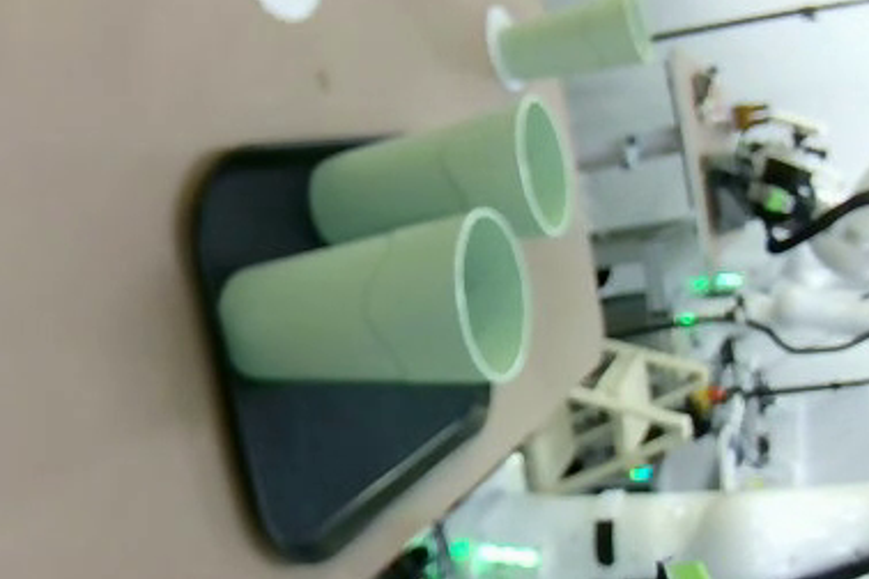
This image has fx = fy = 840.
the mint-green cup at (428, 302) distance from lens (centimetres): 38.8
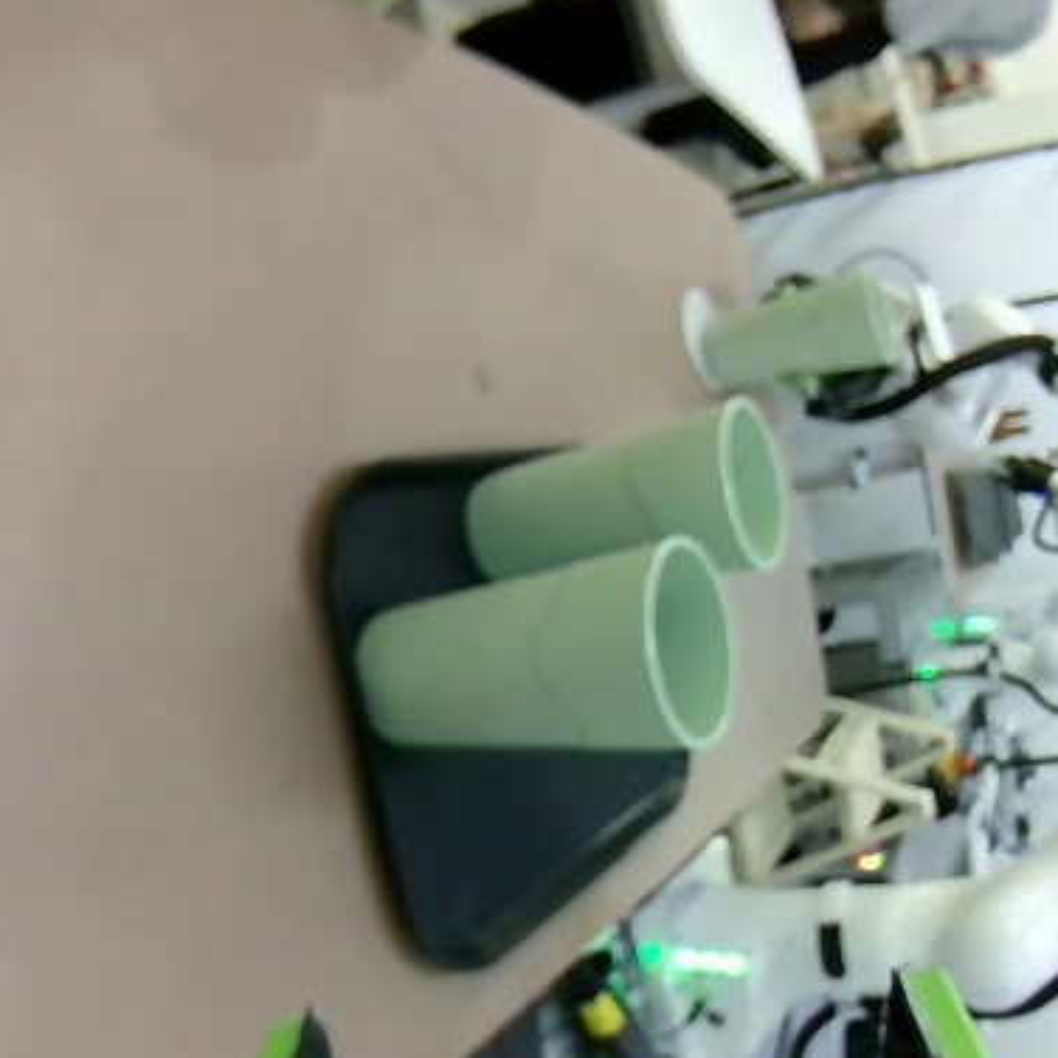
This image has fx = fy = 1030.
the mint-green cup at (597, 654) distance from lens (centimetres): 39.2
